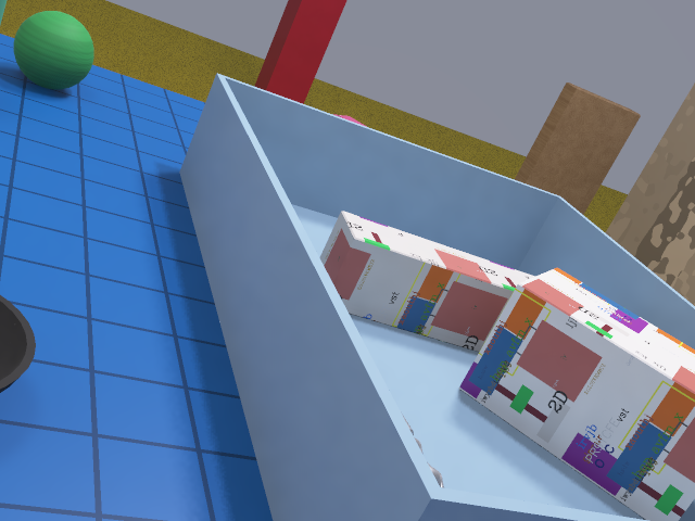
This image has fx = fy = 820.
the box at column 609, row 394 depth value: 41 cm.
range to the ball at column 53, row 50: 58 cm.
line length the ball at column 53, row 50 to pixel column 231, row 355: 32 cm.
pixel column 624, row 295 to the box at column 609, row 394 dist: 19 cm.
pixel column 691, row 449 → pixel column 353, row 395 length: 21 cm.
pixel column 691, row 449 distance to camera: 39 cm.
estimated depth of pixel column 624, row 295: 58 cm.
